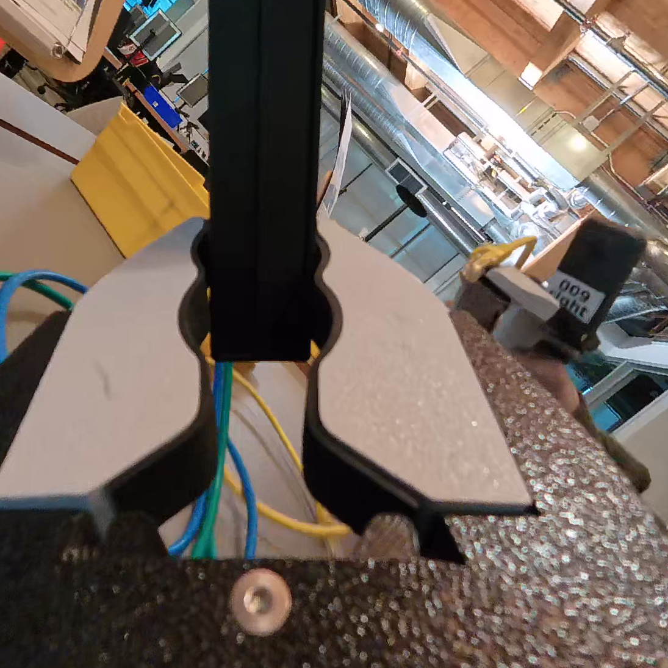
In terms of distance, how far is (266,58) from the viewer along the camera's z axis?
9.1 centimetres

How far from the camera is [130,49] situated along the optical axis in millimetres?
3511

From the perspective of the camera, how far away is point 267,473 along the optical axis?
1.369ft

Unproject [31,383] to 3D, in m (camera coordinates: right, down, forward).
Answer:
(-0.048, 0.008, 0.073)

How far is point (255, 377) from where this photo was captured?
58.7 cm

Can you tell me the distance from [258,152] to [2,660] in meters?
0.09

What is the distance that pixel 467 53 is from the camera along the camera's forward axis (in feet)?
12.05

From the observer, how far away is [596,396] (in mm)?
5238

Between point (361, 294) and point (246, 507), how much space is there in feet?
0.93

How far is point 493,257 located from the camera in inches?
12.57

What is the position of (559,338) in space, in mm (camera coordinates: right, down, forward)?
(150, -1, 368)

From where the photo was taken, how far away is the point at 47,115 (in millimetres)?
604

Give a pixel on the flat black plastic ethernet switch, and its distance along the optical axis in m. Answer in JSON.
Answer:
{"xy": [265, 161], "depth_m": 0.099}

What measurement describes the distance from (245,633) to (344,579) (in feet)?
0.04
